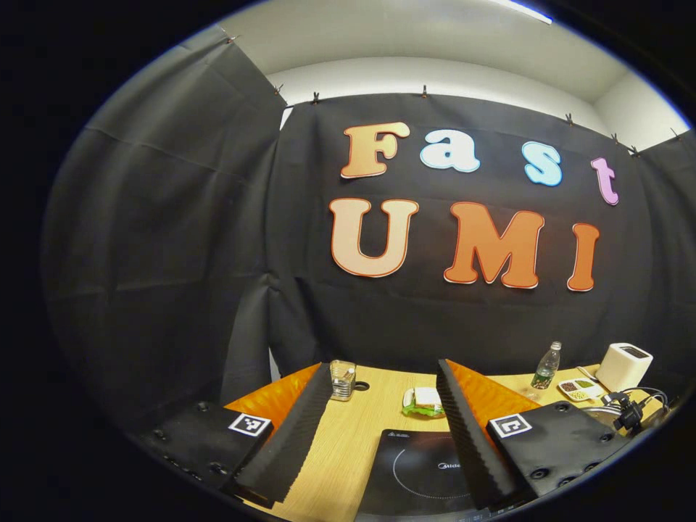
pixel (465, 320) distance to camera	692 mm
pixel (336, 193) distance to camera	849 mm
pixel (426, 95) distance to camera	721 mm
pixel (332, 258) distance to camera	858 mm
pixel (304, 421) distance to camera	81 mm
